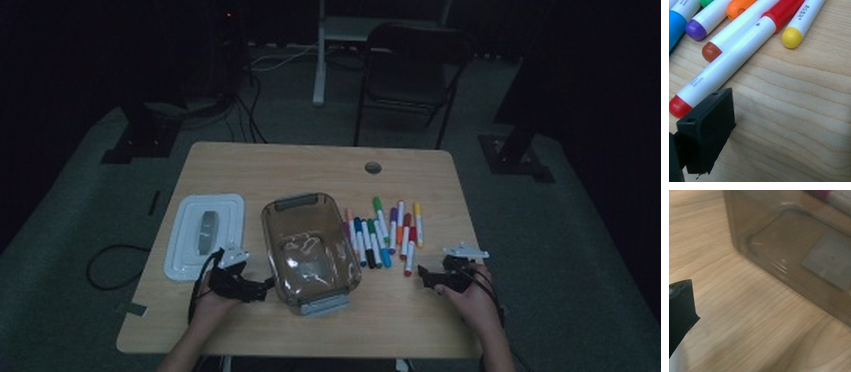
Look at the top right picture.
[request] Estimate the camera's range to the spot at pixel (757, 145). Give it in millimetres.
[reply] about 98 millimetres
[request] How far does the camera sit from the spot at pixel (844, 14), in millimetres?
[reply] about 137 millimetres
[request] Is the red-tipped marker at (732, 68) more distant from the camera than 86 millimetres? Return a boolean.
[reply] true
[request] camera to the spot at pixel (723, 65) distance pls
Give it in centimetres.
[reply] about 11.1 centimetres
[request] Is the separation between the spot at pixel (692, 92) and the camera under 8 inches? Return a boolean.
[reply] true
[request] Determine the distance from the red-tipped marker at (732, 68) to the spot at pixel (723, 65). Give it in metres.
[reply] about 0.006 metres
